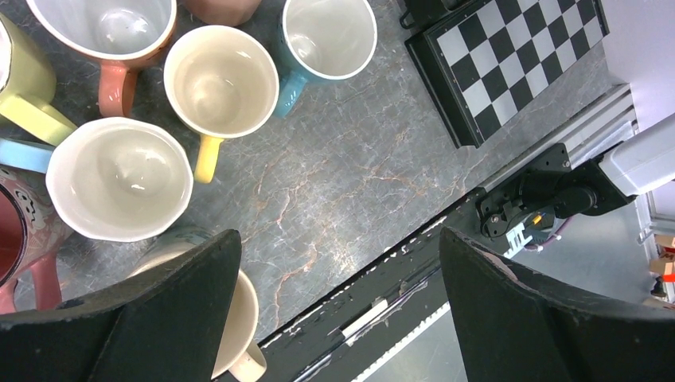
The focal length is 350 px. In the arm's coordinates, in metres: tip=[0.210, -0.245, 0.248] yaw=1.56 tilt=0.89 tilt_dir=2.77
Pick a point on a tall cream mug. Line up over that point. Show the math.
Tall cream mug: at (221, 79)
Where the gripper would land: (252, 196)
Gap right in the image ~ -0.029 m
Gap up in the image ~ 0.117 m
Image right, in the arm's axes = (cos(yaw), sin(yaw)) = (cos(1.56), sin(1.56)) = (0.011, 1.000)
Image up, in the arm's axes = (-sin(yaw), cos(yaw)) = (-1.000, 0.011)
Move = gap right * image right + gap up * image up = -0.029 * (0.011, 1.000) + 0.117 * (-1.000, 0.011) = (-0.117, -0.028) m
New position = tip + move = (0.210, -0.245) + (-0.117, -0.028) = (0.093, -0.273) m
Distance to move = sqrt((-0.117)**2 + (-0.028)**2) = 0.120 m
Lined up to begin with (within 0.02 m)? 0.120 >= 0.02, so no
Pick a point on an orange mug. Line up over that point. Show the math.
Orange mug: at (118, 31)
Where the gripper would land: (252, 196)
Gap right in the image ~ -0.115 m
Gap up in the image ~ 0.152 m
Image right, in the arm's axes = (cos(yaw), sin(yaw)) = (cos(1.56), sin(1.56)) = (0.011, 1.000)
Image up, in the arm's axes = (-sin(yaw), cos(yaw)) = (-1.000, 0.011)
Move = gap right * image right + gap up * image up = -0.115 * (0.011, 1.000) + 0.152 * (-1.000, 0.011) = (-0.153, -0.113) m
New position = tip + move = (0.210, -0.245) + (-0.153, -0.113) = (0.057, -0.358) m
Distance to move = sqrt((-0.153)**2 + (-0.113)**2) = 0.190 m
Lined up to begin with (within 0.02 m)? 0.190 >= 0.02, so no
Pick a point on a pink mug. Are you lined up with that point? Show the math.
Pink mug: at (33, 230)
Where the gripper would land: (252, 196)
Gap right in the image ~ -0.148 m
Gap up in the image ~ -0.007 m
Image right, in the arm's axes = (cos(yaw), sin(yaw)) = (cos(1.56), sin(1.56)) = (0.011, 1.000)
Image up, in the arm's axes = (-sin(yaw), cos(yaw)) = (-1.000, 0.011)
Move = gap right * image right + gap up * image up = -0.148 * (0.011, 1.000) + (-0.007) * (-1.000, 0.011) = (0.005, -0.148) m
New position = tip + move = (0.210, -0.245) + (0.005, -0.148) = (0.215, -0.393) m
Distance to move = sqrt(0.005**2 + (-0.148)**2) = 0.148 m
Lined up (within 0.02 m)? 0.148 >= 0.02, so no
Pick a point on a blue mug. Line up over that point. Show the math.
Blue mug: at (26, 155)
Where the gripper would land: (252, 196)
Gap right in the image ~ -0.151 m
Gap up in the image ~ 0.039 m
Image right, in the arm's axes = (cos(yaw), sin(yaw)) = (cos(1.56), sin(1.56)) = (0.011, 1.000)
Image up, in the arm's axes = (-sin(yaw), cos(yaw)) = (-1.000, 0.011)
Move = gap right * image right + gap up * image up = -0.151 * (0.011, 1.000) + 0.039 * (-1.000, 0.011) = (-0.041, -0.151) m
New position = tip + move = (0.210, -0.245) + (-0.041, -0.151) = (0.169, -0.396) m
Distance to move = sqrt((-0.041)**2 + (-0.151)**2) = 0.156 m
Lined up to begin with (within 0.02 m)? 0.156 >= 0.02, so no
